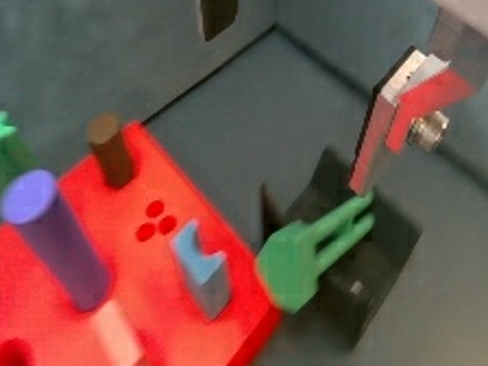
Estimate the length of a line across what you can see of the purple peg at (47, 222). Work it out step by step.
Physical span ≈ 10.5 cm
Edge pixels: (14, 181), (108, 295)
Span in pixels = √((108 − 14)² + (295 − 181)²) = 148 px
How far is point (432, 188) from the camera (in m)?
0.40
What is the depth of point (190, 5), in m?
0.49
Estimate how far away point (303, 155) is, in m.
0.43
